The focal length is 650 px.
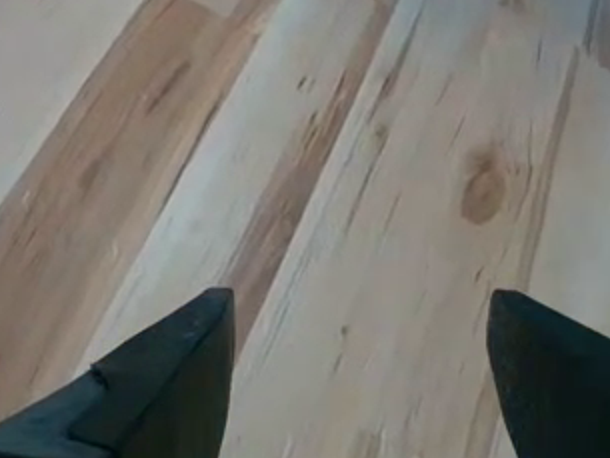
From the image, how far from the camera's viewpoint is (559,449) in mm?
83

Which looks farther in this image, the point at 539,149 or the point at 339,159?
the point at 539,149

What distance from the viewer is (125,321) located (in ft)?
0.663

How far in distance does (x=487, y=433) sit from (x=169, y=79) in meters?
0.171

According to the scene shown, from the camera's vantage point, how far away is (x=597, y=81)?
30.8 centimetres

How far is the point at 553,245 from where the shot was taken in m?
0.269

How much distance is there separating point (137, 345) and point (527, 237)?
21.5 cm

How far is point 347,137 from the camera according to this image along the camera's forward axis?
250 mm

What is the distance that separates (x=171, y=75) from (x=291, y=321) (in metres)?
0.097

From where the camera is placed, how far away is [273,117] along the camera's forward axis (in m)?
0.241

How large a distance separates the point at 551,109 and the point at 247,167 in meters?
0.149

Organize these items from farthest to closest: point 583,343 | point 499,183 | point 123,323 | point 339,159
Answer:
point 499,183 → point 339,159 → point 123,323 → point 583,343

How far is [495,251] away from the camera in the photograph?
258 mm

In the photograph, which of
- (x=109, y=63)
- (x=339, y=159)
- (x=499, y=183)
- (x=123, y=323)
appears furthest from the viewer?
(x=499, y=183)

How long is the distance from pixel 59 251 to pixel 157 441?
14.7 cm

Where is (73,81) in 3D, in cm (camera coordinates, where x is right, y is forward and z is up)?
(-7.8, 21.8, 5.0)

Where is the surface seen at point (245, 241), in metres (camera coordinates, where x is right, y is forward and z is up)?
(-0.020, 0.223, -0.004)

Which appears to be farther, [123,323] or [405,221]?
[405,221]

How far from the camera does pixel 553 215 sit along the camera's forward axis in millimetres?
274

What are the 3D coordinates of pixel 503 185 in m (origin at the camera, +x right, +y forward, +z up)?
(0.083, 0.269, 0.018)

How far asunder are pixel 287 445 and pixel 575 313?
13.3cm

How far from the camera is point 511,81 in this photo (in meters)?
0.288

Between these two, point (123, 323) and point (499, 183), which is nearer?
point (123, 323)
